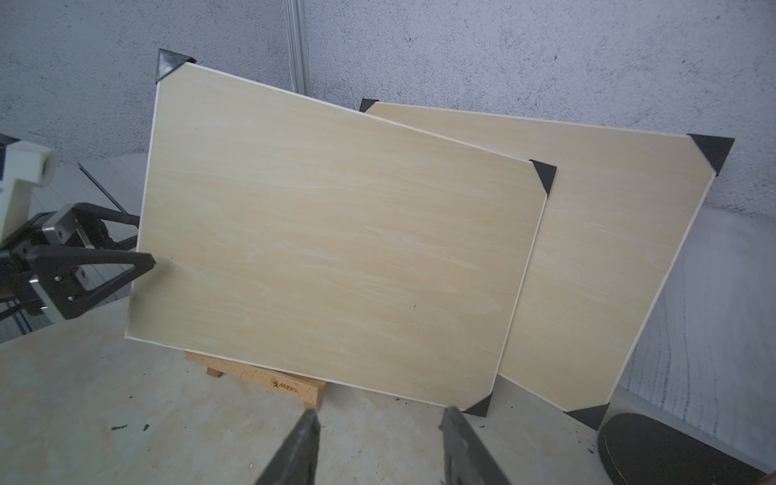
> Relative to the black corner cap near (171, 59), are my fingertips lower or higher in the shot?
lower
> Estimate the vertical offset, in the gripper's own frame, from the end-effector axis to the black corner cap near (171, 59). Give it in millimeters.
132 millimetres up
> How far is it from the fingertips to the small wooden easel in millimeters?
about 264 millimetres
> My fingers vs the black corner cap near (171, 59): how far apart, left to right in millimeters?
220 millimetres left
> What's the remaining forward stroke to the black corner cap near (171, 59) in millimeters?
about 267 millimetres
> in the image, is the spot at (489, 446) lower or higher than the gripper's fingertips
lower
